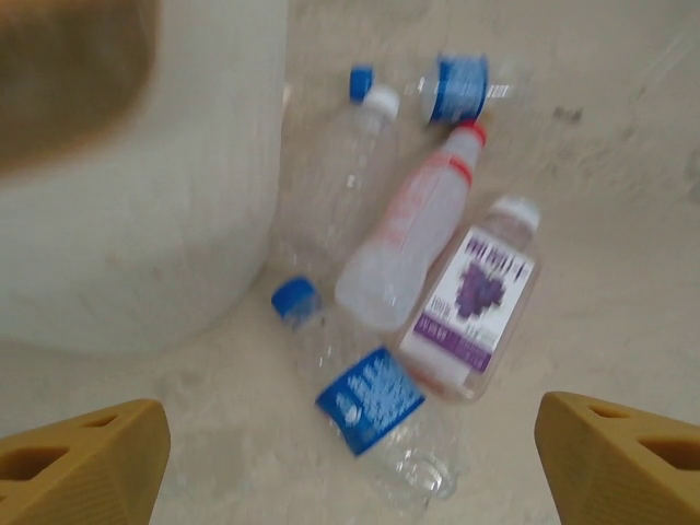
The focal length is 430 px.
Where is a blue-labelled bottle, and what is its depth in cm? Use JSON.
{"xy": [370, 405], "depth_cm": 24.0}
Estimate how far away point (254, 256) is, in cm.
28.3
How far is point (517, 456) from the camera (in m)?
0.289
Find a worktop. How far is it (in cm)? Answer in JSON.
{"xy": [634, 273], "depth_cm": 35.8}
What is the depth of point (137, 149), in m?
0.120
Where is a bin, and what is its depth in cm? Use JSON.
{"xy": [142, 219], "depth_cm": 14.7}
